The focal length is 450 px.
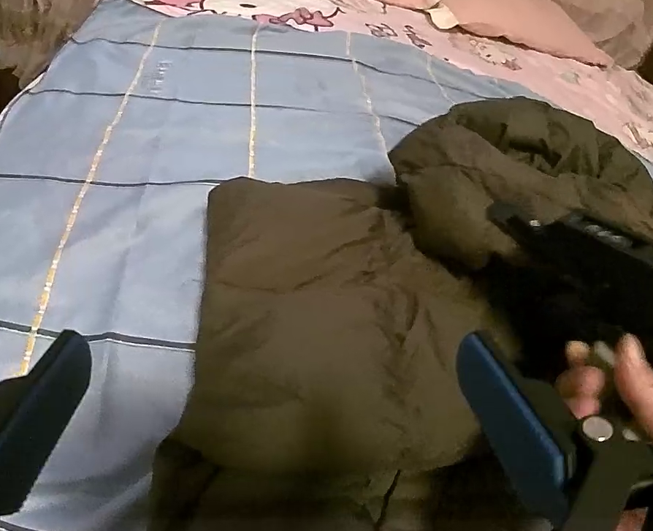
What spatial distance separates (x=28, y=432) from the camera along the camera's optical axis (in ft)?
0.227

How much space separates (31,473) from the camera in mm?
68

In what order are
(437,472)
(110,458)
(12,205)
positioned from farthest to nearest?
(12,205) > (437,472) > (110,458)

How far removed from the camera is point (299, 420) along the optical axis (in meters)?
0.234

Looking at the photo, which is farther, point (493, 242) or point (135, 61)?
point (135, 61)

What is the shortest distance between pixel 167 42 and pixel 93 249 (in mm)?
412

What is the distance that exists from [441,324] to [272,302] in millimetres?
106

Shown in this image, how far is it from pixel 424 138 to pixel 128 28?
1.759ft

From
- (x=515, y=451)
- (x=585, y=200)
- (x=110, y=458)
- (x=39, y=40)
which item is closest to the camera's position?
(x=515, y=451)

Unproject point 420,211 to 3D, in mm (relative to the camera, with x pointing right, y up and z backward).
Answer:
(67, 37, -315)

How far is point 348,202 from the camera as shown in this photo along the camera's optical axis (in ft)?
1.156

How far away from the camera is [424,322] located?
0.895 ft

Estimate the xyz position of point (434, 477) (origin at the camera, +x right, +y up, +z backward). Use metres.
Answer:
(0.071, -0.135, -0.259)

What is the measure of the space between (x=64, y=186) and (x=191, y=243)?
0.141 metres

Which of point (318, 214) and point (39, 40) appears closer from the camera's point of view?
point (318, 214)

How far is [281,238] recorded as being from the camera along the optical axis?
312 mm

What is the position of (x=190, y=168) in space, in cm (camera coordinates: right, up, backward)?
(-13.4, 9.4, -42.1)

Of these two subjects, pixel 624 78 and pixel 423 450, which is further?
pixel 624 78

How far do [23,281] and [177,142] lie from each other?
22.4cm

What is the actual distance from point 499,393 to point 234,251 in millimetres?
243

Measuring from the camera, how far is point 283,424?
0.233 meters

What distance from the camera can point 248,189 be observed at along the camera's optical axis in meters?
0.346

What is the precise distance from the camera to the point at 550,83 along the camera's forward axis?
0.940 m
